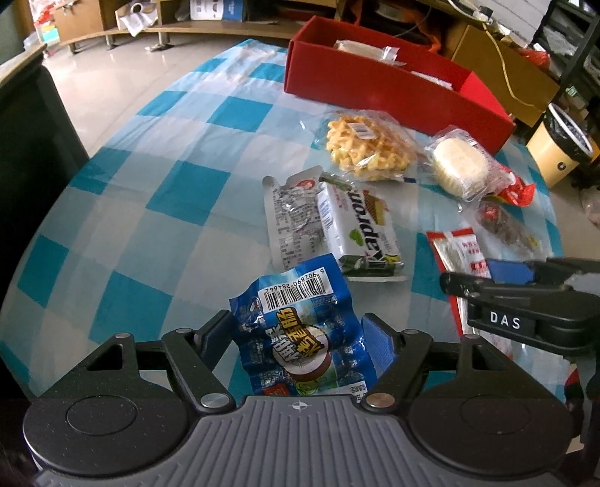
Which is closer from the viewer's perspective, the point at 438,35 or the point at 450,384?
the point at 450,384

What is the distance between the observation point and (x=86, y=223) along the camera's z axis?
19.0 cm

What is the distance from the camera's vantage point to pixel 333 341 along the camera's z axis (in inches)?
5.46

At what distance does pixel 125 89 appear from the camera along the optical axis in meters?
0.705

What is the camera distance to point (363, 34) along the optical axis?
0.331 metres

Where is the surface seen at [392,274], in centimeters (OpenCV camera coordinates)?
(6.6, 1.5, 19.2)

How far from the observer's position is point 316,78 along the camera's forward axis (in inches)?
10.37

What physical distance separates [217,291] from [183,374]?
115 mm

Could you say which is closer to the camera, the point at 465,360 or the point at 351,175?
the point at 465,360

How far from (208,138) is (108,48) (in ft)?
4.645

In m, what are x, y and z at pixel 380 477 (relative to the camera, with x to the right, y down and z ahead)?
(0.014, 0.040, 0.037)

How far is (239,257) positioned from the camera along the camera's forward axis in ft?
0.642

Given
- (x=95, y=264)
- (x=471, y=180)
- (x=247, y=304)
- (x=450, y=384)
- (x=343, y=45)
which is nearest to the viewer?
(x=450, y=384)

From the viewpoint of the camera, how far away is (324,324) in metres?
0.141

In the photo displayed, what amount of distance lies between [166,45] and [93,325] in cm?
122.0

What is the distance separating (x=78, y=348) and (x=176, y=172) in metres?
0.166

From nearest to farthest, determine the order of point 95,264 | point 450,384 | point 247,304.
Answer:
point 450,384 → point 247,304 → point 95,264

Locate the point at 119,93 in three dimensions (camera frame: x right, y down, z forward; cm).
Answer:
(-61.3, -54.4, 69.4)

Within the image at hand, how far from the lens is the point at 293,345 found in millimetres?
137

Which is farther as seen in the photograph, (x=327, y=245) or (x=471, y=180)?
(x=471, y=180)

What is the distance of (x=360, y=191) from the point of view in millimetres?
208

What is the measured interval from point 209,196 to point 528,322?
0.233 meters

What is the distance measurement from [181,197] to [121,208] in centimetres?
5.6
